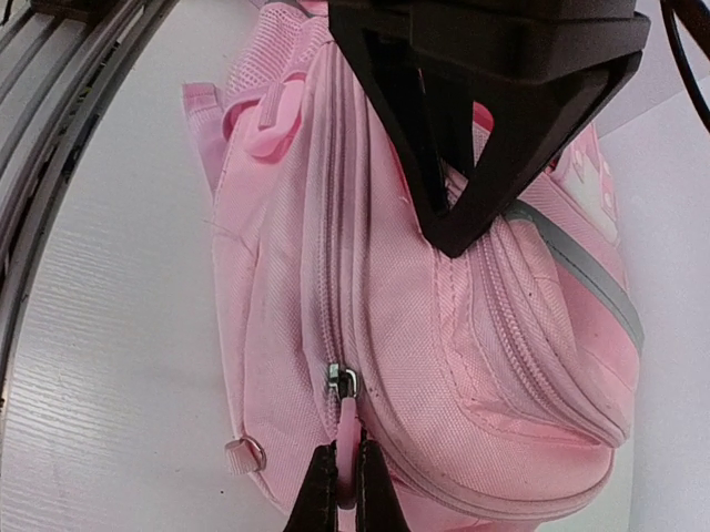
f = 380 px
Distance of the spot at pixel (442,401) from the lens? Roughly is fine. The spot at pixel (442,401) lies at roughly 10 centimetres from the camera.
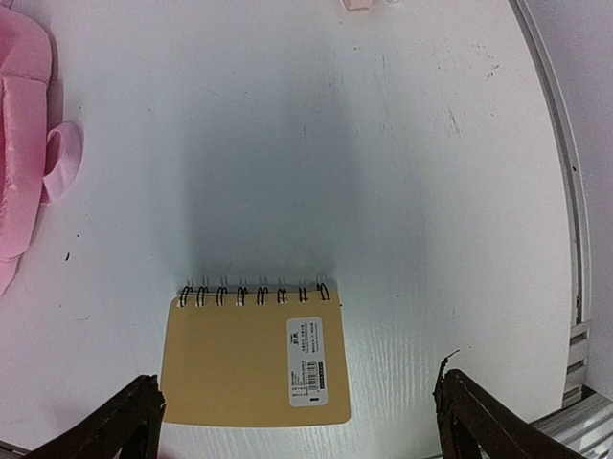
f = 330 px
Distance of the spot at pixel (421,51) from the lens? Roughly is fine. The spot at pixel (421,51) lies at roughly 20 centimetres from the camera.
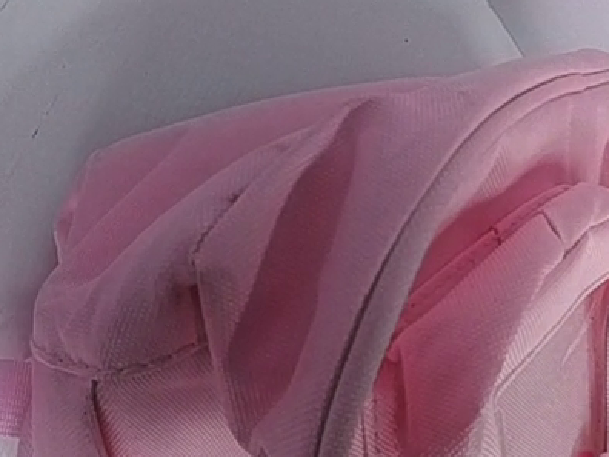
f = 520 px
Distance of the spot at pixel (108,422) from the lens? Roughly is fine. The spot at pixel (108,422) lies at roughly 11 centimetres from the camera.
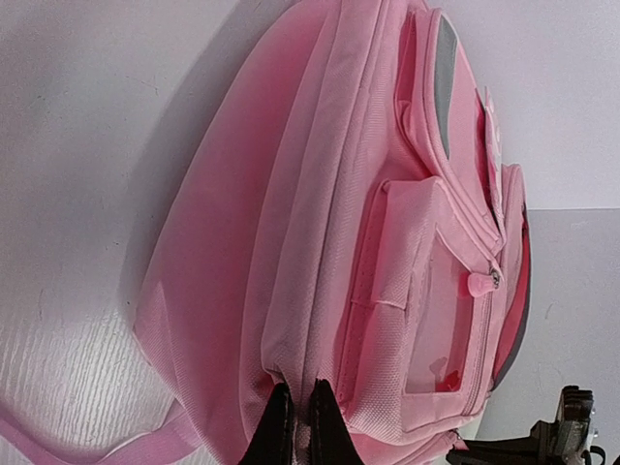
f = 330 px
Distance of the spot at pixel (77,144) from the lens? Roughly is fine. The spot at pixel (77,144) lies at roughly 15 centimetres from the camera.
